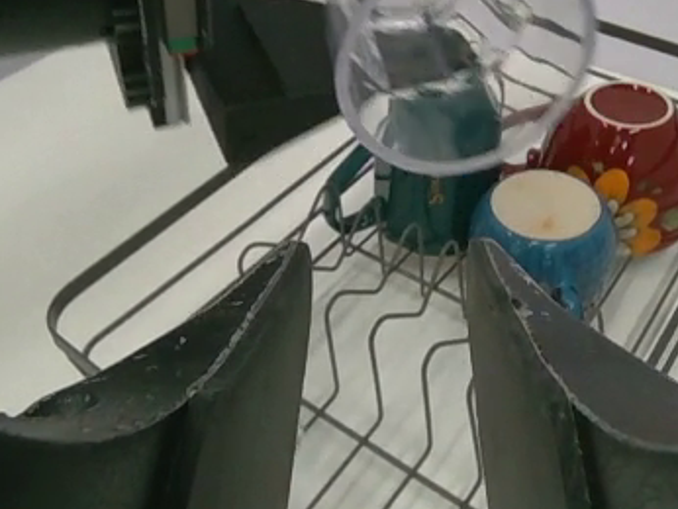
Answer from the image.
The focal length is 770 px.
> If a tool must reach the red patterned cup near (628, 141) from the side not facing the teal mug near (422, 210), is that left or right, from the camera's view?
right
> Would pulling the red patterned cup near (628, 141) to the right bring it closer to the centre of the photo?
no
